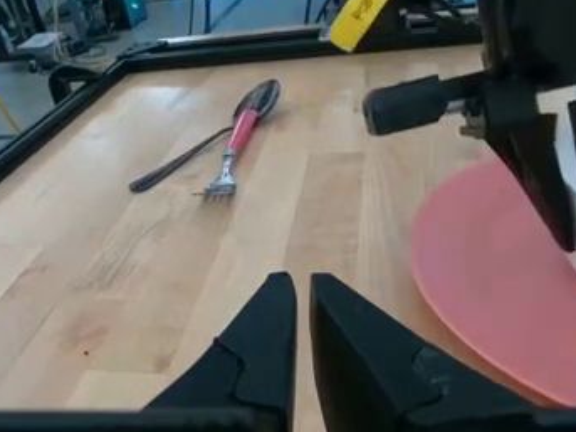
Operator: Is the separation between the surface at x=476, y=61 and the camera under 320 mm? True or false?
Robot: false
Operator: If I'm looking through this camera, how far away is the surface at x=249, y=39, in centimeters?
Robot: ~79.5 cm
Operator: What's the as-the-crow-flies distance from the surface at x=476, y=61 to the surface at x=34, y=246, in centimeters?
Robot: ~51.0 cm
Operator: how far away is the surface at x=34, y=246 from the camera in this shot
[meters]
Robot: ~0.412 m
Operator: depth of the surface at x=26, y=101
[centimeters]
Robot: ~336.6 cm
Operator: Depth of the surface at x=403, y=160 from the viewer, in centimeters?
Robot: ~45.7 cm
